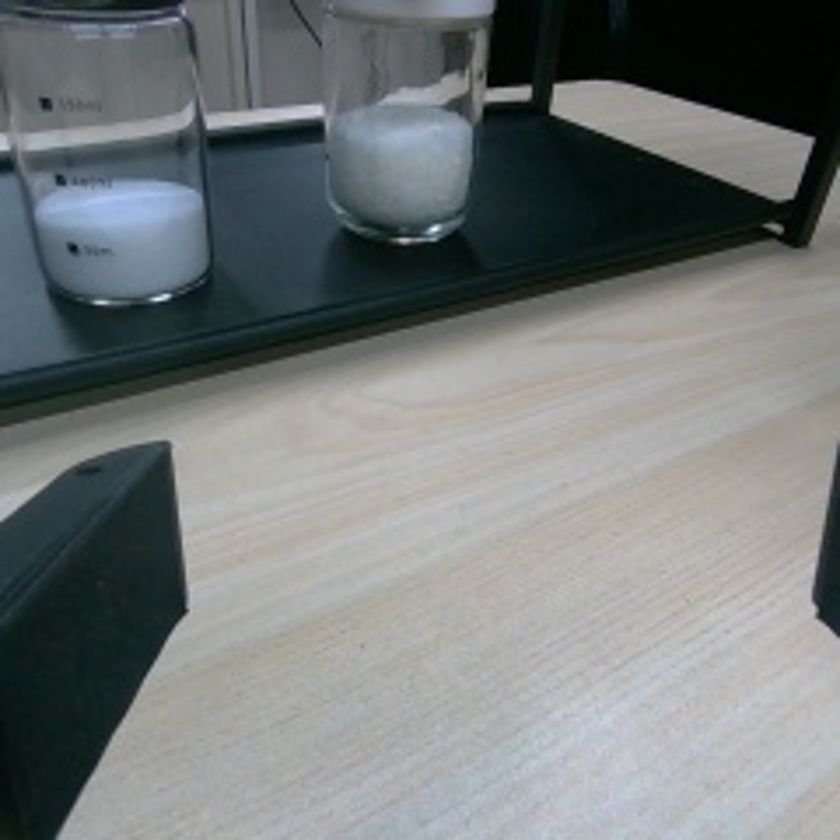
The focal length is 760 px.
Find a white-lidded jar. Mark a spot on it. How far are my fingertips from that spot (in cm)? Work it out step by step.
Where the fingertips would meet: at (501, 471), depth ≈ 11.4 cm
White-lidded jar: at (404, 43), depth ≈ 24.8 cm
Forward = object depth − fingertip depth = 24.8 − 11.4 = 13.4 cm
Right of the fingertips ≈ -2.0 cm
Down from the fingertips ≈ -13.1 cm
Straight-line distance = √(forward² + right² + down²) = √(13.4² + (-2.0)² + (-13.1)²) = 18.8 cm
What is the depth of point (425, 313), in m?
0.274
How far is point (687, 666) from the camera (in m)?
0.154
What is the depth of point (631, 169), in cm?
39.3
